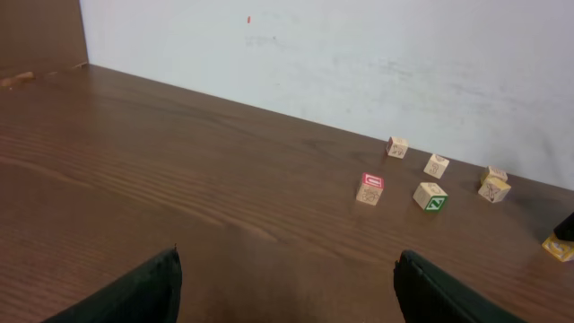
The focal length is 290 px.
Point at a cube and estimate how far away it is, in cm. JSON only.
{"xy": [429, 196], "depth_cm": 42.0}
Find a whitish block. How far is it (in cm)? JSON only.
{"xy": [495, 188], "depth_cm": 47.8}
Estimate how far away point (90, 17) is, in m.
0.59
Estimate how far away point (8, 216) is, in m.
0.28
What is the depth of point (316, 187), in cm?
42.6
